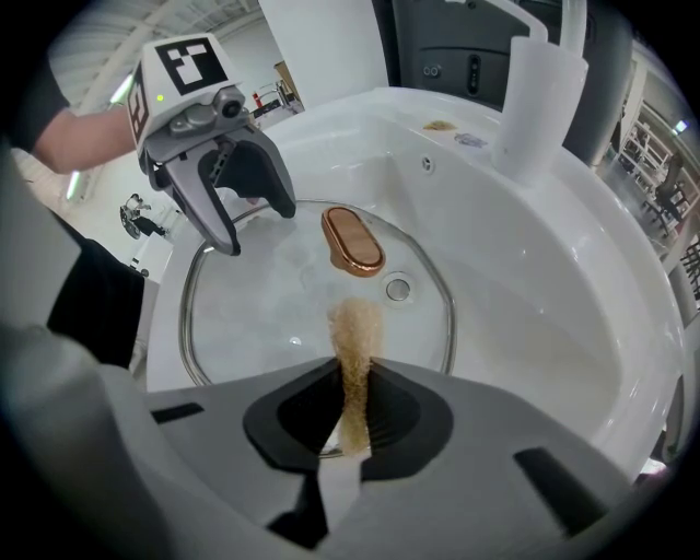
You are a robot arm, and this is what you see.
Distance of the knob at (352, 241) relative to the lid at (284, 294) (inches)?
Around 8.2in, point to point.
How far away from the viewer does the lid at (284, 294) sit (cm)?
That's 28.2cm.
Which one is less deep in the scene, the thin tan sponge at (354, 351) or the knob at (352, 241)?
The thin tan sponge is nearer the lens.
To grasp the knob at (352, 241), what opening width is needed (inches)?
1.5in, roughly.
